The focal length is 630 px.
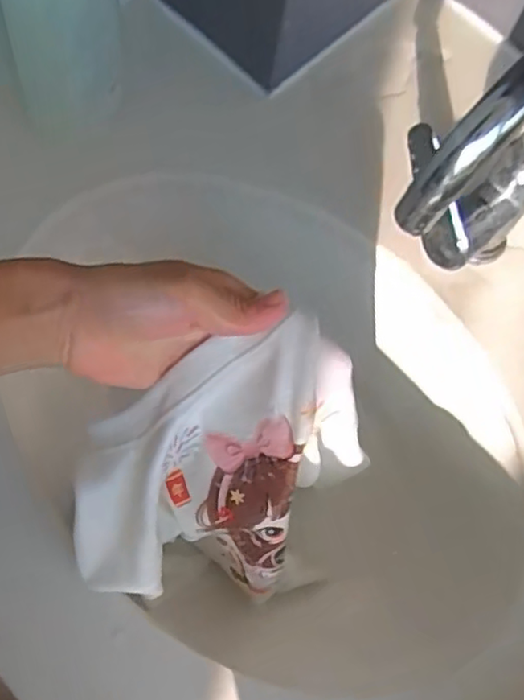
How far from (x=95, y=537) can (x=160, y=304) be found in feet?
0.56

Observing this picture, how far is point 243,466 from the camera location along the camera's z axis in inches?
14.95

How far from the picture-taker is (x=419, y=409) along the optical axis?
0.66 metres

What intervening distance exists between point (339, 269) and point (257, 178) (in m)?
0.11

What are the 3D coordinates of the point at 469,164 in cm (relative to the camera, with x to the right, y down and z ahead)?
(9.7, -8.3, 35.2)

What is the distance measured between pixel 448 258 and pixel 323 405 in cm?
22.4

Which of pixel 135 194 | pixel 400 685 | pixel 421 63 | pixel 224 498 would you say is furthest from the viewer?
pixel 421 63

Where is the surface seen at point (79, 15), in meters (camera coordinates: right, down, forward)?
(-0.135, -0.229, 0.510)

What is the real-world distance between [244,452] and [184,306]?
10.4cm

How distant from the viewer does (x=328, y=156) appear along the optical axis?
615 mm

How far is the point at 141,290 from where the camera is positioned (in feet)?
1.01

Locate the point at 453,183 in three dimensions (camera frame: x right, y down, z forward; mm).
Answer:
(92, -76, 359)

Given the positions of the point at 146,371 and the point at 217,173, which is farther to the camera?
the point at 217,173

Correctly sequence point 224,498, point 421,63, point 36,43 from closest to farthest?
point 224,498 < point 36,43 < point 421,63

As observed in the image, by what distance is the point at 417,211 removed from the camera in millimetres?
371

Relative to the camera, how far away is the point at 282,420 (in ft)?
1.15

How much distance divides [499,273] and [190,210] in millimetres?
269

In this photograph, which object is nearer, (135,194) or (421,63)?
(135,194)

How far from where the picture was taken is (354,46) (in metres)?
0.68

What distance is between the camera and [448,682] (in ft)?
1.40

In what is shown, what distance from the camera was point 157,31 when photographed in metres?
0.71

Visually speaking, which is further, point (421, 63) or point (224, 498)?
point (421, 63)

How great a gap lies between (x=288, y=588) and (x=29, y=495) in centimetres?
24.5
